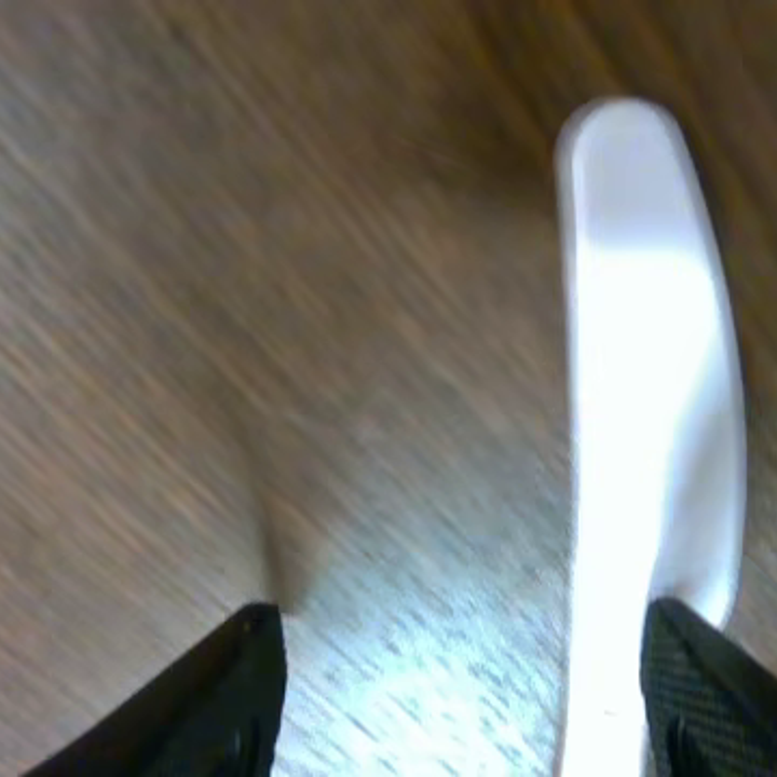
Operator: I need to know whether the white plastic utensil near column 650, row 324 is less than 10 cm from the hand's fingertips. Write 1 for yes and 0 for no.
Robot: 1
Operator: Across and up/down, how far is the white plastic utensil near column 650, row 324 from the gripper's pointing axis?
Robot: right by 2.2 cm / up by 4.3 cm
